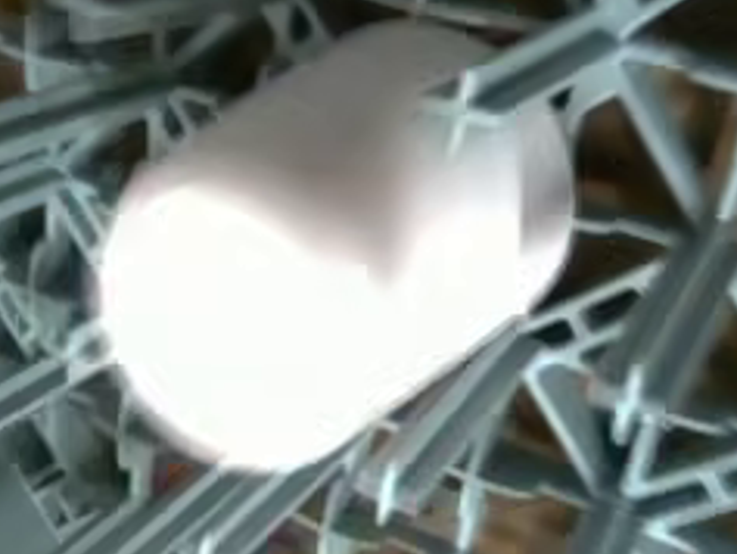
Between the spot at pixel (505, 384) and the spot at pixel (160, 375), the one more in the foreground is the spot at pixel (160, 375).
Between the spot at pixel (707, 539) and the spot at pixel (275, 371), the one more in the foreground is the spot at pixel (275, 371).
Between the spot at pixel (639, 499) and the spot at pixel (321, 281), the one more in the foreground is the spot at pixel (321, 281).
